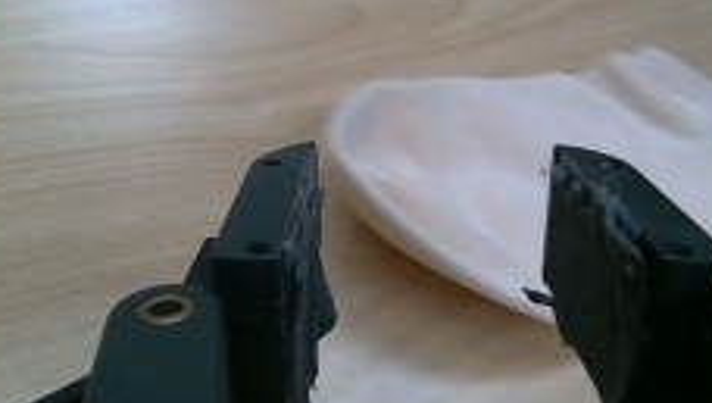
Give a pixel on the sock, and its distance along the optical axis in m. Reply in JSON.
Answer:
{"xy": [660, 139], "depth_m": 0.214}

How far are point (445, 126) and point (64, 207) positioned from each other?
9.5 cm

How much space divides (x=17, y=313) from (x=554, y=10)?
207mm

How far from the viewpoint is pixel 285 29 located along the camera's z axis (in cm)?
20.5

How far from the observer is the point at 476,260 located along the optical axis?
158 mm

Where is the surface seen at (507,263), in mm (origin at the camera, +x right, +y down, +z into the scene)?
(36, 15, 162)

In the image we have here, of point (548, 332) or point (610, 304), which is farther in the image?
point (548, 332)

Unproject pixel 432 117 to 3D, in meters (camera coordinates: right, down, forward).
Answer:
(0.020, -0.022, 0.178)

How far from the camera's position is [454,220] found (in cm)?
16.6

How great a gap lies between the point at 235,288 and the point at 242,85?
120 mm

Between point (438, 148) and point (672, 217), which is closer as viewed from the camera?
point (672, 217)

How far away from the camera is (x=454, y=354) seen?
15.1 centimetres

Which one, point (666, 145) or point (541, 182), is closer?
point (541, 182)

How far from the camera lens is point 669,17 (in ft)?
0.897

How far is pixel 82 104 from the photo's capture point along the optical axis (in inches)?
6.62

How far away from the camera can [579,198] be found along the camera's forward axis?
93 mm

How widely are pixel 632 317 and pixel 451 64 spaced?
0.149 metres

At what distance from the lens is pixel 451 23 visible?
230 millimetres
